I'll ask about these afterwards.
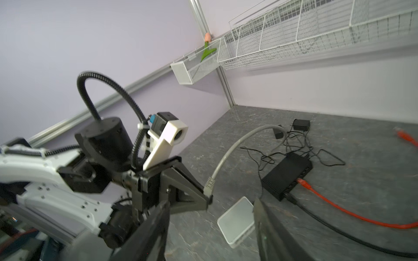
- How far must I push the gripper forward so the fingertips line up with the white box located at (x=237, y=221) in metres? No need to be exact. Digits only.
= 0.17
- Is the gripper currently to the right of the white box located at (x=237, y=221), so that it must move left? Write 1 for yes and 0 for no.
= 0
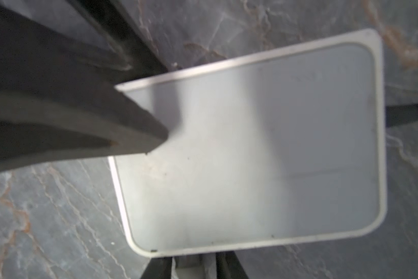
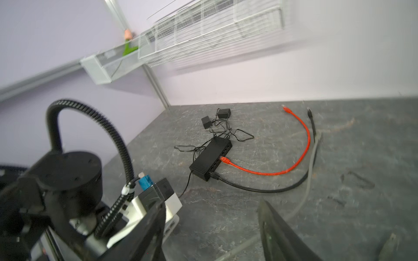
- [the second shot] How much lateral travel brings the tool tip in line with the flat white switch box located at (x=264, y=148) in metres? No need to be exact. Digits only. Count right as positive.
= 0.03
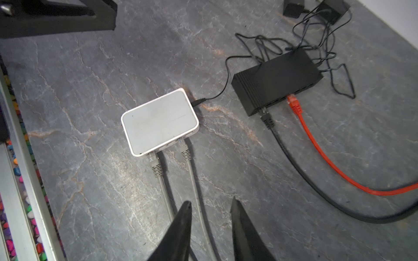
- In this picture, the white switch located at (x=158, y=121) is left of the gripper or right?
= left
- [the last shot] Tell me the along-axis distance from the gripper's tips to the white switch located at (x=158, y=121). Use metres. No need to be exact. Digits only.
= 0.14
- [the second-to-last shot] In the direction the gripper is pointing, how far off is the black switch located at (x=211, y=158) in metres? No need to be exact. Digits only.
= 0.29
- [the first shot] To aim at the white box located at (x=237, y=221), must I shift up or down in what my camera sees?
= down
